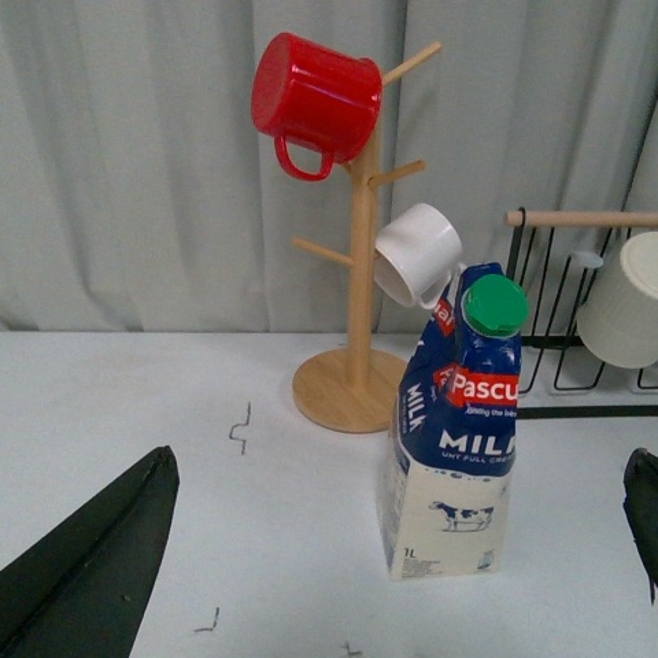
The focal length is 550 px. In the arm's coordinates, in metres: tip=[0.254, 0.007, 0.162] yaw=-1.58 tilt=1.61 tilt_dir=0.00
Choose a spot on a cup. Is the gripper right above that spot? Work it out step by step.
Cup: at (315, 99)
Where the gripper would land: below the picture
Error right in the picture ≈ -0.027 m
Error up in the picture ≈ 0.308 m
Picture right, in the arm's axes = (cos(yaw), sin(yaw)) = (cos(-1.58), sin(-1.58)) = (-0.009, -1.000)
Picture up, in the arm's axes = (-sin(yaw), cos(yaw)) = (1.000, -0.009)
Move = error right · picture right + error up · picture up = -0.027 · (-0.009, -1.000) + 0.308 · (1.000, -0.009) = (0.308, 0.024) m
Target = tip + move = (0.254, 0.007) + (0.308, 0.024) = (0.562, 0.031) m
Distance to move = √(0.308² + 0.024²) = 0.309 m
Lined up (within 0.02 m)? 0.309 ≥ 0.02, so no
